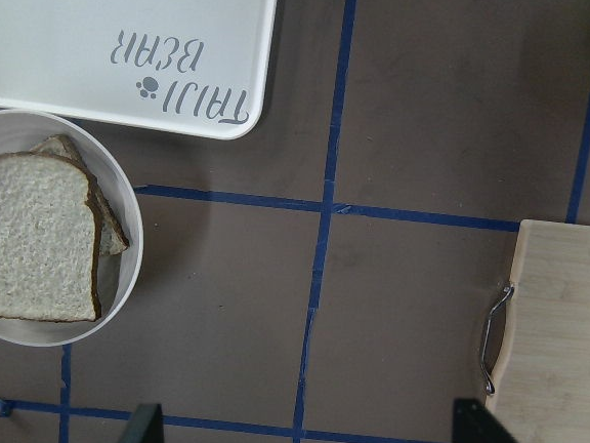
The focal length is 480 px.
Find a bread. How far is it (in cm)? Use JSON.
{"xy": [29, 224], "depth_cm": 40.2}
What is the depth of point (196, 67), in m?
0.438
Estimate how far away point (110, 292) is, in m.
0.455
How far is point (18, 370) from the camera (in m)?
0.491
